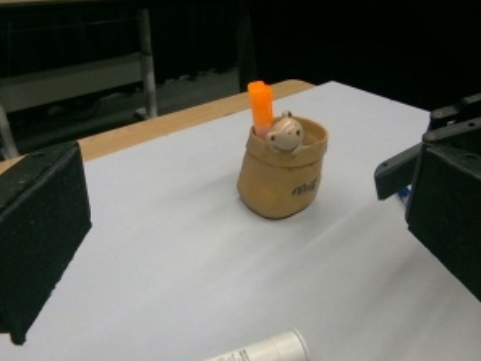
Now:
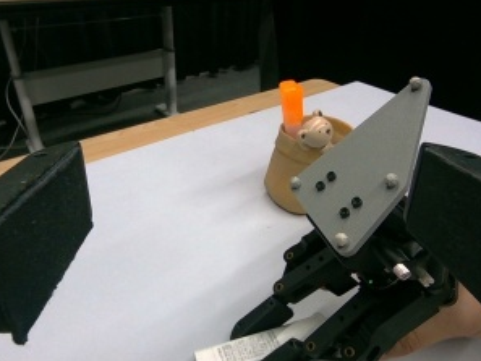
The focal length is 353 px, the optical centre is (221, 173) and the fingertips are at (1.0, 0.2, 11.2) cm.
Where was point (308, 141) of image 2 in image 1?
[278, 143]
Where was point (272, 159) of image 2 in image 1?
[244, 162]
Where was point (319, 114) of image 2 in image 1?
[289, 115]
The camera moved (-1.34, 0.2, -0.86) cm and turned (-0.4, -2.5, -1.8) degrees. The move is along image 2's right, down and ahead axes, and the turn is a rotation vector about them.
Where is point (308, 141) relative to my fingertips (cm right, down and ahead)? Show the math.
Same point in image 1: (278, 143)
Lens distortion: small
Without the rotation = (278, 143) rotated by (0.4, 2.5, 1.8) degrees = (295, 142)
Shift in x = 295 − 308 = -13 px
Pixels from centre = 295 − 221 = 74 px
Depth = (focal length × move right − pixels from centre × move ahead) / shift = (353 × (-1.34) − 74 × (-0.86)) / (-13) = (-473.02 − (-63.64)) / (-13) = -409.38 / (-13) = 31.5 cm
Right of the camera = (x − centre x) × depth / focal length = (308 − 221) × 31.5 / 353 = 7.8 cm
Down from the camera = (y − centre y) × depth / focal length = (141 − 173) × 31.5 / 353 = -2.9 cm
From the fingertips = (right, down, depth) − fingertips = (7.8, -2.9, 31.5) − (1.0, 0.2, 11.2) = (6.8, -3.1, 20.3) cm
If I closed now, would that point be between the fingertips? no
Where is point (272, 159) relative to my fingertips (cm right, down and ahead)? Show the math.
Same point in image 1: (244, 162)
Lens distortion: small
Without the rotation = (244, 162) rotated by (0.4, 2.5, 1.8) degrees = (260, 160)
Shift in x = 260 − 272 = -12 px
Pixels from centre = 260 − 221 = 39 px
Depth = (focal length × move right − pixels from centre × move ahead) / shift = (353 × (-1.34) − 39 × (-0.86)) / (-12) = (-473.02 − (-33.54)) / (-12) = -439.48 / (-12) = 36.6 cm
Right of the camera = (x − centre x) × depth / focal length = (272 − 221) × 36.6 / 353 = 5.3 cm
Down from the camera = (y − centre y) × depth / focal length = (159 − 173) × 36.6 / 353 = -1.5 cm
From the fingertips = (right, down, depth) − fingertips = (5.3, -1.5, 36.6) − (1.0, 0.2, 11.2) = (4.3, -1.7, 25.4) cm
If I closed now, would that point be between the fingertips? no
